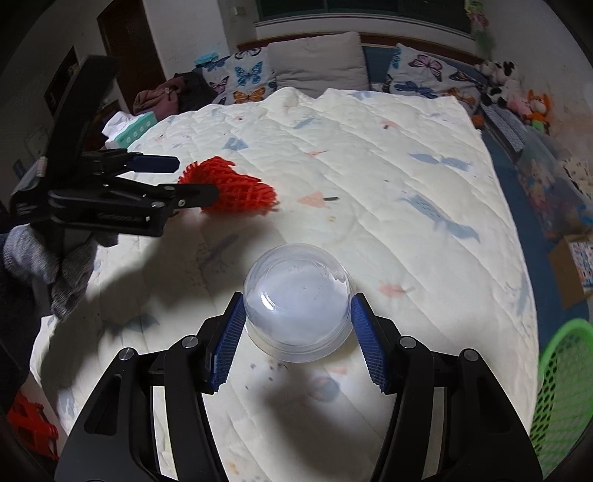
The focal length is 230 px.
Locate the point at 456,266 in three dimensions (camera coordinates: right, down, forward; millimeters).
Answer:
(132, 23, 157)

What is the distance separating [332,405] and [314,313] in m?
0.06

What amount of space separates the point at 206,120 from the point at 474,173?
502 mm

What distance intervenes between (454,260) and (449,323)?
57 millimetres

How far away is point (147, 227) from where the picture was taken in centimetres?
11.5

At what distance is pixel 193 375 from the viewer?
63 mm

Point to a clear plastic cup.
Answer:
(297,300)

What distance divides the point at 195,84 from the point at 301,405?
74.56 inches

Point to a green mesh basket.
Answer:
[563, 389]

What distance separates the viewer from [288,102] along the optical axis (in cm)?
38.4

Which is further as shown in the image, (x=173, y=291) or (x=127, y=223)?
(x=173, y=291)

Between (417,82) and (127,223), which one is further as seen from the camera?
(417,82)

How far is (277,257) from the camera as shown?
0.14 meters

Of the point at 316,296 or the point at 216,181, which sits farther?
the point at 216,181

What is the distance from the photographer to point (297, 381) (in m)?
0.13

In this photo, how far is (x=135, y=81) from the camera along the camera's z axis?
1.57m

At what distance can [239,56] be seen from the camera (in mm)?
1157

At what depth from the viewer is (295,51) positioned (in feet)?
3.46

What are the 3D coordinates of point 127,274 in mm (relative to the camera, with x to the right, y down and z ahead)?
(-189, 40, 199)
